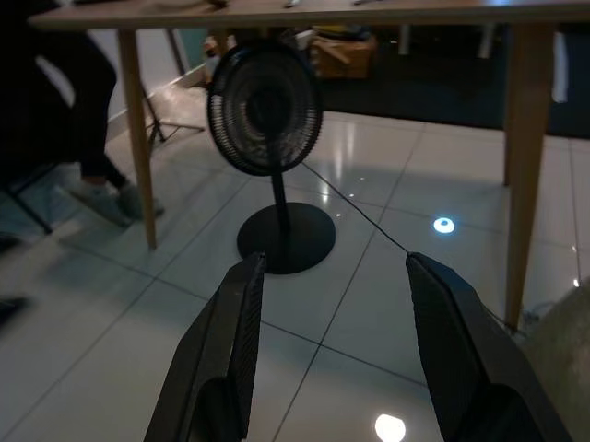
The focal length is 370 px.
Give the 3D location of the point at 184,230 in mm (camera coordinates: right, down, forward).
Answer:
(-379, 54, 1295)

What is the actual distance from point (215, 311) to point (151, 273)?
117.7 cm

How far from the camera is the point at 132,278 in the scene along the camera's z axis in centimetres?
116.1

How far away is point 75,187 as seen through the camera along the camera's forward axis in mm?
1232

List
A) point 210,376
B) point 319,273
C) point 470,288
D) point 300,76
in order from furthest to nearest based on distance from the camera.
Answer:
point 319,273, point 300,76, point 470,288, point 210,376

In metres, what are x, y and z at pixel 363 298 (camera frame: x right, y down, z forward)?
(0.185, 0.226, 1.014)

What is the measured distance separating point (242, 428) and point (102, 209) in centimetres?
135.7

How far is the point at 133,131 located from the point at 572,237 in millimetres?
1268

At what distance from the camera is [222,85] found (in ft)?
2.86

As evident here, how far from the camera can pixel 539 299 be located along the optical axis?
945 mm

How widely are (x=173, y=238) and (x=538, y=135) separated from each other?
1060 mm

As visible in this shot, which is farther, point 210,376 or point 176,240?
point 176,240

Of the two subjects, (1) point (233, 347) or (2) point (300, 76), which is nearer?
(1) point (233, 347)

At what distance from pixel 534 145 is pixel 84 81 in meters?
1.21

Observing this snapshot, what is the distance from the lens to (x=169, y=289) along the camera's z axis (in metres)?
1.11

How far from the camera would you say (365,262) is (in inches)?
43.51

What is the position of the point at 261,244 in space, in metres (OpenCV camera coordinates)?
(-0.105, 0.092, 1.182)

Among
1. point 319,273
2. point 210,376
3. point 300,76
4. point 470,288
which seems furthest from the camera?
point 319,273

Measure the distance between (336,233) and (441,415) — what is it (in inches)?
44.27

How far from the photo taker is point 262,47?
0.82 metres

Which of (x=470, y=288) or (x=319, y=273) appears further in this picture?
(x=319, y=273)

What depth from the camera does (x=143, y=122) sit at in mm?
1005

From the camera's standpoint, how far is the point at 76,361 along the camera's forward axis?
0.96 metres
